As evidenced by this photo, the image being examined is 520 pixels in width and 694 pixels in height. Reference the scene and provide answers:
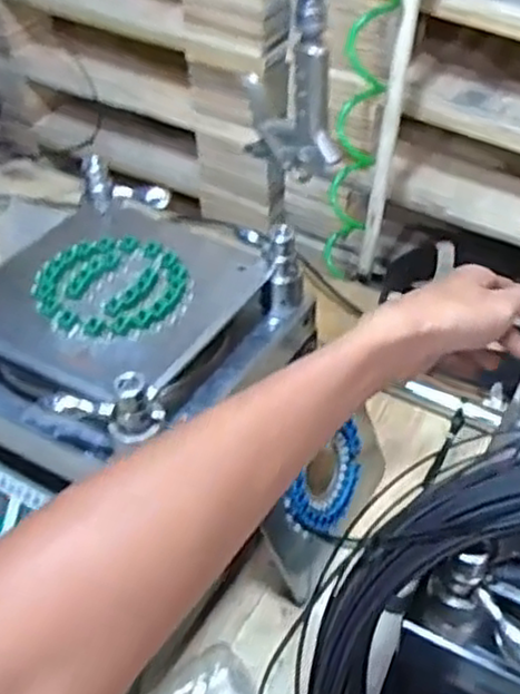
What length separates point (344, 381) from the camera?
0.39 metres

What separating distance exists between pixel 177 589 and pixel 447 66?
2.623 ft

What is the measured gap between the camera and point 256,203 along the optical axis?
123.9cm

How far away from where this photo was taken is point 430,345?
428 mm

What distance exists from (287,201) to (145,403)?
2.304 feet

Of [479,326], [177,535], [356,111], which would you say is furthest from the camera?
[356,111]

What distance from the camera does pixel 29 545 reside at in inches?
11.97

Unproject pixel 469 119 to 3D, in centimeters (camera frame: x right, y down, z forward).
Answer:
(24.7, -26.8, 87.4)

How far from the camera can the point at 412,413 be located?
33.15 inches

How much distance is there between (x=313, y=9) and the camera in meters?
0.52

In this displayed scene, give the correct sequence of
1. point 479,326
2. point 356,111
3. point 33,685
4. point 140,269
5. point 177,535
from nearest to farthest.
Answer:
point 33,685 < point 177,535 < point 479,326 < point 140,269 < point 356,111

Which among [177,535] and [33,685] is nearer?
[33,685]

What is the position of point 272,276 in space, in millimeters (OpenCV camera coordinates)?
(12, -54, 592)

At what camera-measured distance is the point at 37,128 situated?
1347 mm

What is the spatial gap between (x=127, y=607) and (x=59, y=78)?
43.55 inches

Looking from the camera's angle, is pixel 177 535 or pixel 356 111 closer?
pixel 177 535

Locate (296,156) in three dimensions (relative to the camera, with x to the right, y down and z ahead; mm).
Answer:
(31, -150, 605)

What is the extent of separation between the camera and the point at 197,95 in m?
1.11

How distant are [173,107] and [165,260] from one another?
2.268 ft

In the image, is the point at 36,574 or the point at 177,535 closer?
the point at 36,574

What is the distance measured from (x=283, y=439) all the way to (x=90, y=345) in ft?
0.68

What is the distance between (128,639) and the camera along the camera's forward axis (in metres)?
0.31

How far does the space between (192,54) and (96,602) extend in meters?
0.92
